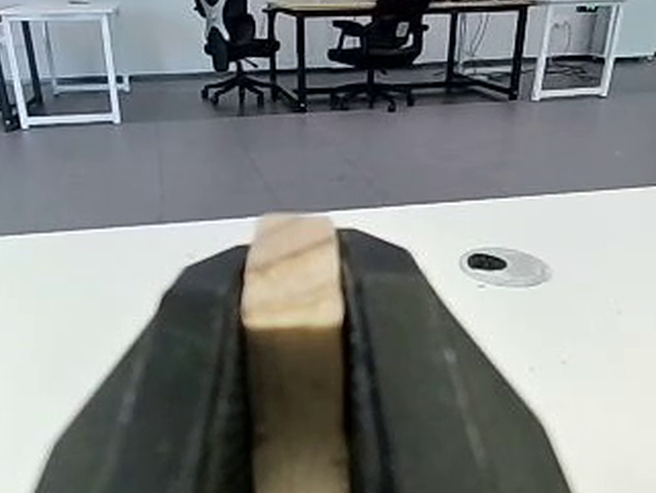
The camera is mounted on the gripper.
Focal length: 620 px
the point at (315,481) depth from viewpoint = 0.08 meters
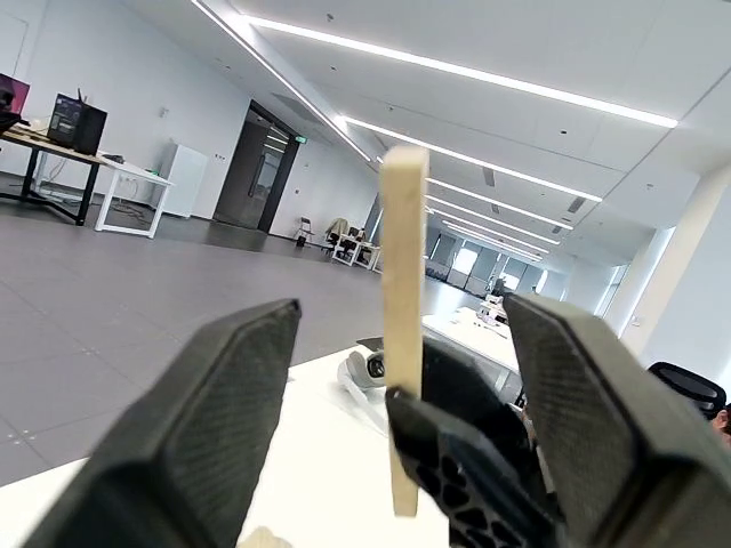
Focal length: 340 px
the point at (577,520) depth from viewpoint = 0.06 meters
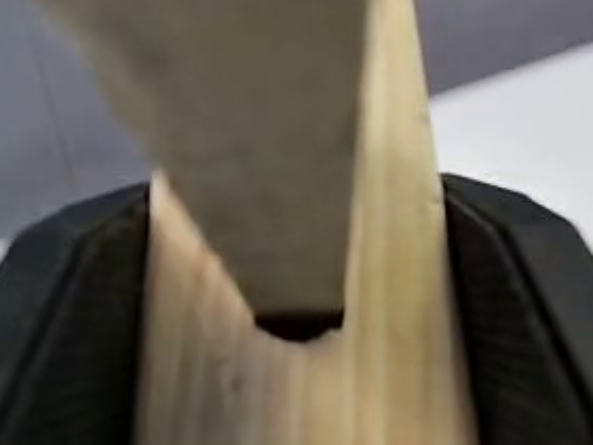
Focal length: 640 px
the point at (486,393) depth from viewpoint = 0.08 meters
